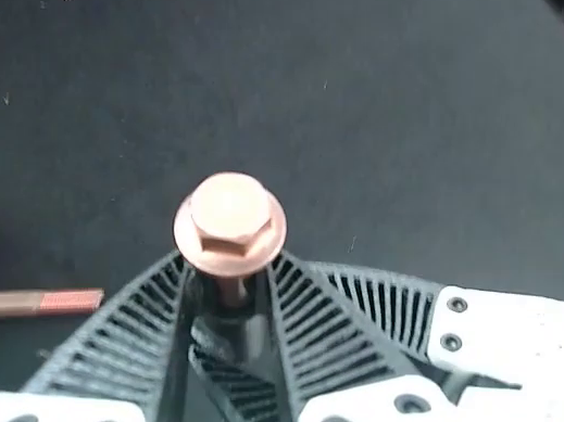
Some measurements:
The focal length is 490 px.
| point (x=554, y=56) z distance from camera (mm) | 467 |
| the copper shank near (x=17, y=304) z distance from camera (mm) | 258 |
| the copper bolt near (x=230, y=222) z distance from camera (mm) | 104 |
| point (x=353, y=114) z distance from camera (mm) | 375 |
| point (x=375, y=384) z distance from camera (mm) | 82 |
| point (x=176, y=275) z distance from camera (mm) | 118 |
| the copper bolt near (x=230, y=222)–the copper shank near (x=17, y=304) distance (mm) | 204 |
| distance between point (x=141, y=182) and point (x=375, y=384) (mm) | 254 |
